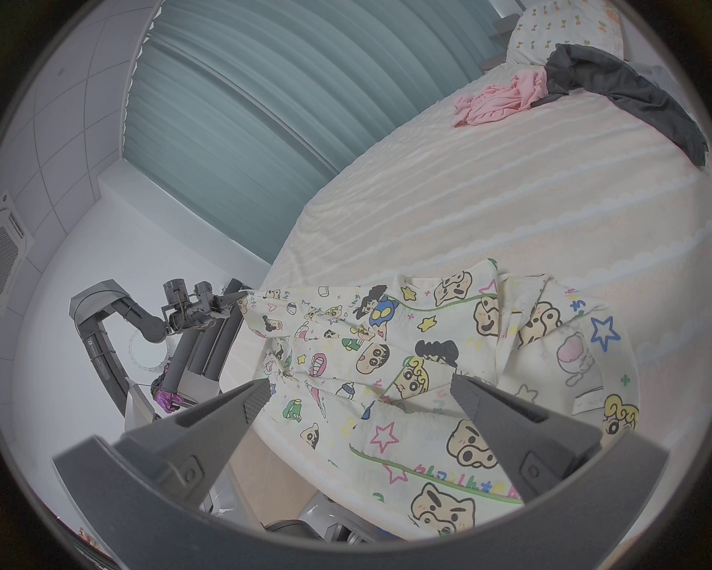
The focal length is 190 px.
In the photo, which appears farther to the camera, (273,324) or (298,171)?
(298,171)

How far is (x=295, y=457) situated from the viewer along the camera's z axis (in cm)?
23.4

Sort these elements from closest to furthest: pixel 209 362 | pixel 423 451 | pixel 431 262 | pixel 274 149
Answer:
1. pixel 423 451
2. pixel 431 262
3. pixel 274 149
4. pixel 209 362

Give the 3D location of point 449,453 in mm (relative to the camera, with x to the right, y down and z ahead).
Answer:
(68, 122, 103)

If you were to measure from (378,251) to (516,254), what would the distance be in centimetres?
23.8

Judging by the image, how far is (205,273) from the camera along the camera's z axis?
6.379 feet

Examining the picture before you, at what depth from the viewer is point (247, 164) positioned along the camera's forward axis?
4.676 feet

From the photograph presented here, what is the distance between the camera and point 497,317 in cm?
12.8

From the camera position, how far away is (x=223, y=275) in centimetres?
208.5

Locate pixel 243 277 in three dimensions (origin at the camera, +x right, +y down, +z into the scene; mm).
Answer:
(-1424, -97, 2235)

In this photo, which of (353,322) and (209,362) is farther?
(209,362)

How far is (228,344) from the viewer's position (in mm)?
1827

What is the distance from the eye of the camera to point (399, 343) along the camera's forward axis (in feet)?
0.624

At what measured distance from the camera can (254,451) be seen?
12.21 inches

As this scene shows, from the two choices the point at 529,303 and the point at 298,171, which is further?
the point at 298,171

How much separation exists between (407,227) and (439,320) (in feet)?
0.718

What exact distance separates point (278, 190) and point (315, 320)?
5.662ft

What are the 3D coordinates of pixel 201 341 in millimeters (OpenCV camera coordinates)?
(-1651, 598, 1677)

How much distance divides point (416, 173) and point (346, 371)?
1.554 ft

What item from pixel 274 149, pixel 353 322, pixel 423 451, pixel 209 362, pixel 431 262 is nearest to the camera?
pixel 423 451

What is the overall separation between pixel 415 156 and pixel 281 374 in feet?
2.163

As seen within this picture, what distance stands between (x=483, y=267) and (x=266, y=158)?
1.847 m

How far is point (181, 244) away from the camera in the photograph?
68.96 inches
